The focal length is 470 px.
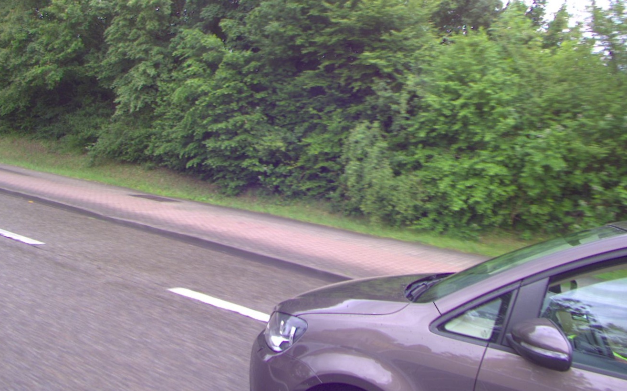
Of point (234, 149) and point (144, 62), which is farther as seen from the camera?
point (144, 62)

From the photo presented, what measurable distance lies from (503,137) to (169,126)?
1311 centimetres

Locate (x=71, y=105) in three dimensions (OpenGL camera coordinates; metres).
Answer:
(-13.41, 4.83, -25.35)

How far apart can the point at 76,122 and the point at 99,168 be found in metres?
2.63

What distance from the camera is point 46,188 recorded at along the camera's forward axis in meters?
15.0

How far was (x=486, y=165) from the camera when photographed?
13.1 m

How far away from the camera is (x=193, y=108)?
19192mm

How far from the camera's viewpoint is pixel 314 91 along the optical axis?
17.1 m

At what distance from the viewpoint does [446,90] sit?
14288 mm

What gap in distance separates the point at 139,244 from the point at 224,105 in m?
9.78

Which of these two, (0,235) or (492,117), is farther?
(492,117)

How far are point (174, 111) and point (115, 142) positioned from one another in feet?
13.9

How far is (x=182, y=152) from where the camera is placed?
18.6m

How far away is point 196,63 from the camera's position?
17841mm

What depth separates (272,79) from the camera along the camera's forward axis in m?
17.2

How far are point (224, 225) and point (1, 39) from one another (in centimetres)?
1898

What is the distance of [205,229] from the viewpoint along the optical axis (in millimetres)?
10611

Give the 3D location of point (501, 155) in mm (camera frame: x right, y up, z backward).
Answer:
(5204, 1065, -13250)

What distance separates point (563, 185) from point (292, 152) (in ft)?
28.4

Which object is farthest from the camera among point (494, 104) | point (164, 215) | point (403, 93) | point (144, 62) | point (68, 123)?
point (68, 123)

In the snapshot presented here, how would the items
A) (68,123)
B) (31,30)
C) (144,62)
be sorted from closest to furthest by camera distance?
(144,62) < (31,30) < (68,123)

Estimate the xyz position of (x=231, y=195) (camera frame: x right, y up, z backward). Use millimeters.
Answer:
(-3219, 8, -18199)

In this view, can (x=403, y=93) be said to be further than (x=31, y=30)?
No
